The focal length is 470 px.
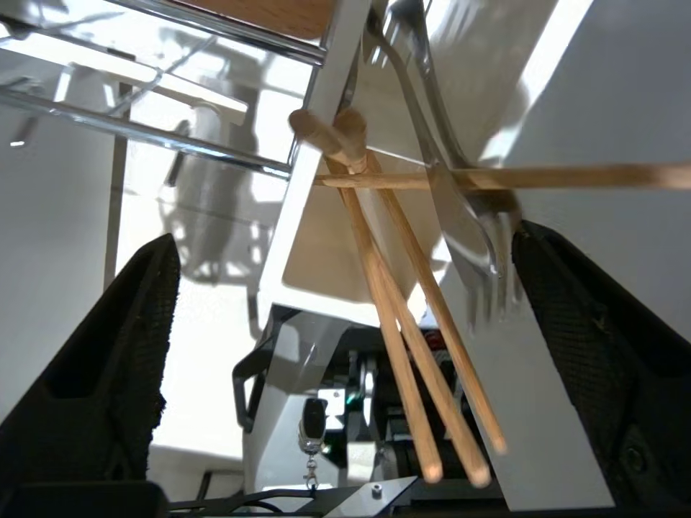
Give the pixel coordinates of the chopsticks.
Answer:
(421, 352)

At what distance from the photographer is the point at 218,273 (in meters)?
1.04

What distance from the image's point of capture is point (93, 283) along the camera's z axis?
2.740 feet

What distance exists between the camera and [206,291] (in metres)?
1.06

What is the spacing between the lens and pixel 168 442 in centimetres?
127.3

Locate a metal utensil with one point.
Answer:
[445,194]

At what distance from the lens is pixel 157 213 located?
0.93m

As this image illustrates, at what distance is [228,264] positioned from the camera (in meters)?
1.03
